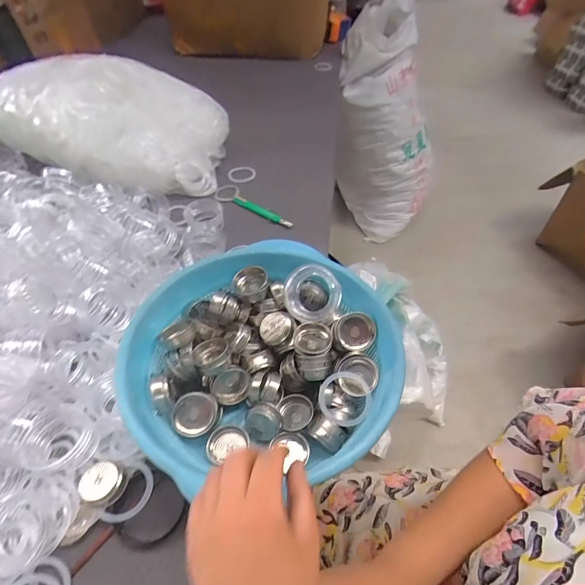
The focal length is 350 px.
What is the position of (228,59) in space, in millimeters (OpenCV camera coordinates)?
(-197, -758, 1269)

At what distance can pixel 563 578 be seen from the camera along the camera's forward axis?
184mm

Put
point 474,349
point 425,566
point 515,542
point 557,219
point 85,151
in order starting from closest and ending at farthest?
point 515,542
point 425,566
point 85,151
point 474,349
point 557,219

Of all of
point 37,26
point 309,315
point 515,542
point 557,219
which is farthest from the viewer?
point 557,219

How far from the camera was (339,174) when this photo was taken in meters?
1.618

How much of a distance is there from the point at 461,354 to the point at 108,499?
1168 mm

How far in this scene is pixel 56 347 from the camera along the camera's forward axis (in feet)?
1.554

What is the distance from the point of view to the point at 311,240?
5.986 ft

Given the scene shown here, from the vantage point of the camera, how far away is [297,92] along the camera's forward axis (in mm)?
1296

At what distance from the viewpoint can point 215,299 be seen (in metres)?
0.448

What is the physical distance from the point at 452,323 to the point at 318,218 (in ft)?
2.678

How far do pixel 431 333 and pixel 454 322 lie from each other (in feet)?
0.757

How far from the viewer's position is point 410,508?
1.387 feet

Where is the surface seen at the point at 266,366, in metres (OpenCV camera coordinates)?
(-0.029, 0.091, 0.425)

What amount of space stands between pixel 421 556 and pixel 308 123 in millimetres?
1414

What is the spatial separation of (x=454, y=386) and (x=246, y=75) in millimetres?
1262

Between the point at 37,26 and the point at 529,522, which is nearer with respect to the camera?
the point at 529,522

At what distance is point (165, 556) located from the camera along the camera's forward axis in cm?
34.8

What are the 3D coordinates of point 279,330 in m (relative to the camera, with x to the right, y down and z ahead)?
(-0.013, 0.049, 0.434)

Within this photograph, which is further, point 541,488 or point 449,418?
point 449,418

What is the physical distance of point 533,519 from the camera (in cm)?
23.3

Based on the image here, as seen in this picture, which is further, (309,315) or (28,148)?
(28,148)

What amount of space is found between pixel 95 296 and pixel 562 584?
1.736ft
